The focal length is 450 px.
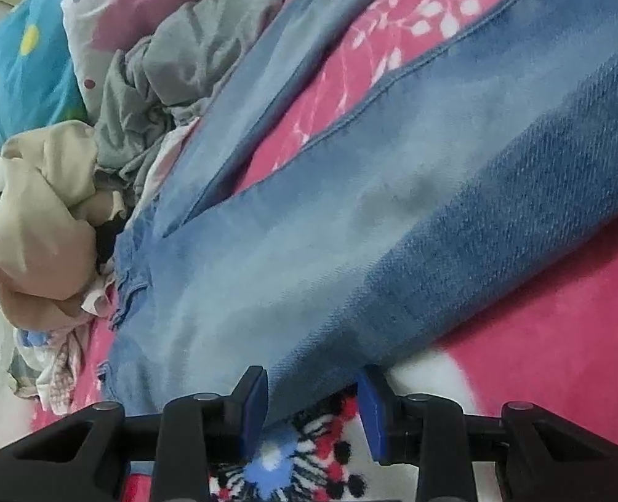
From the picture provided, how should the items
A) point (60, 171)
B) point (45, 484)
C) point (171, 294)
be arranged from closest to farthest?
point (45, 484), point (171, 294), point (60, 171)

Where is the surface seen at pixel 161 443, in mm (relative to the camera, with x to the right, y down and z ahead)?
(-27, 34, 75)

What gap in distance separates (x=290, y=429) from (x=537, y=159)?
0.518 ft

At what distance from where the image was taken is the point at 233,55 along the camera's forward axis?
540 millimetres

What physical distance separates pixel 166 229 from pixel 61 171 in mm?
308

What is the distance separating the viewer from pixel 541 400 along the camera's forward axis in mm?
113

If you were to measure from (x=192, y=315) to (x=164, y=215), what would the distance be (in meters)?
0.187

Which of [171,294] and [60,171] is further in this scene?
[60,171]

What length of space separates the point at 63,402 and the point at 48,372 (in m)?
0.066

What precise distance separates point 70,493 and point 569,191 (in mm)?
128

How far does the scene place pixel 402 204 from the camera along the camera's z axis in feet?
0.627

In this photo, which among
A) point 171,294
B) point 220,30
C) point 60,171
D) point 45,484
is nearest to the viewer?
point 45,484

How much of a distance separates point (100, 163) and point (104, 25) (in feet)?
0.710

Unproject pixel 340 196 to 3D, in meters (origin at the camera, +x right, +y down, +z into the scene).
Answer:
(0.016, -0.028, 0.235)

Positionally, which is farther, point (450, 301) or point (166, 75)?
point (166, 75)

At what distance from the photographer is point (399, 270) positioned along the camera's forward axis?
0.140 meters

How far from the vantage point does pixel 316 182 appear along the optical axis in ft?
0.837

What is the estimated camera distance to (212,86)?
57.6 centimetres

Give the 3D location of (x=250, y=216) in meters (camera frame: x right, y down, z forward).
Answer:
(-0.038, -0.023, 0.301)

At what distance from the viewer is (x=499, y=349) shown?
131mm

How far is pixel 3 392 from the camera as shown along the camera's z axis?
94.4cm

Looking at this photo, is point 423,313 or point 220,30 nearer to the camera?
point 423,313

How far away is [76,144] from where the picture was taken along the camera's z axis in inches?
25.52
